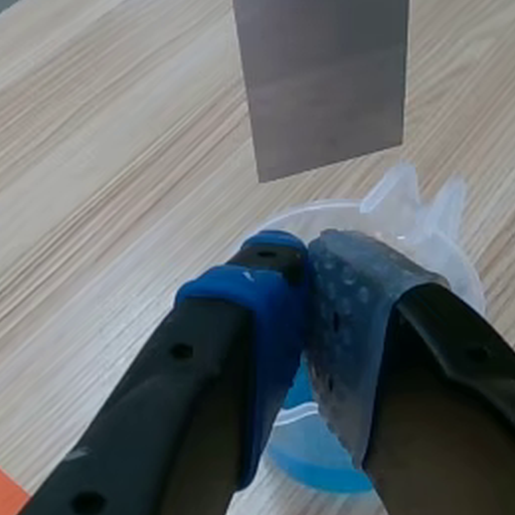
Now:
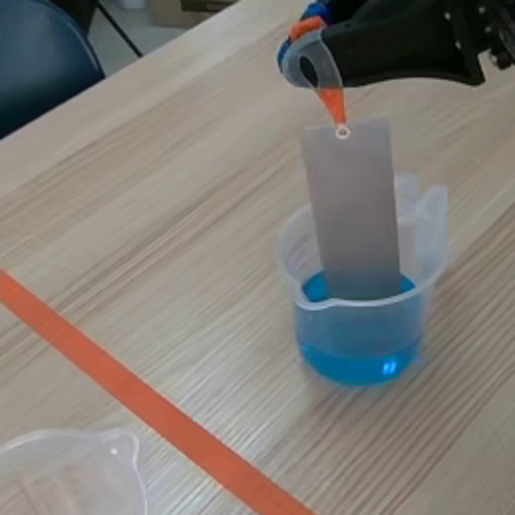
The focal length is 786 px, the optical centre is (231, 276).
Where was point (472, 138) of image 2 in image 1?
[472, 85]
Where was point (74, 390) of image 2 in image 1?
out of view
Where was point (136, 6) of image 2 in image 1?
out of view
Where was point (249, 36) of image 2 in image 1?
out of view
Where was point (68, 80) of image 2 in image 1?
out of view
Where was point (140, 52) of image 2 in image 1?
out of view
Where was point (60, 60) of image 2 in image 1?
out of view
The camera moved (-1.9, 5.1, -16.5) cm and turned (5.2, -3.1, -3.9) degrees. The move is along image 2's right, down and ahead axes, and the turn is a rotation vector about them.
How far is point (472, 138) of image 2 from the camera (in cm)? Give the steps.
In image 1: (472, 85)
Lens distortion: small
With the camera's turn undone = (472, 85) rotated by (-5.2, 3.1, 3.9) degrees = (525, 174)
Parallax in x = 525 - 472 = 53 px
Pixels from centre = 525 - 231 = 294 px
Depth = (focal length × move right - pixels from centre × move ahead) / parallax = (786 × (-1.9) - 294 × (-16.5)) / 53 = (-1493.4 - (-4851)) / 53 = 3357.6 / 53 = 63.4 cm
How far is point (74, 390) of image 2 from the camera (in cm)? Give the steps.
In image 1: out of view, so can't triangulate
Estimated depth ≈ 48.5 cm
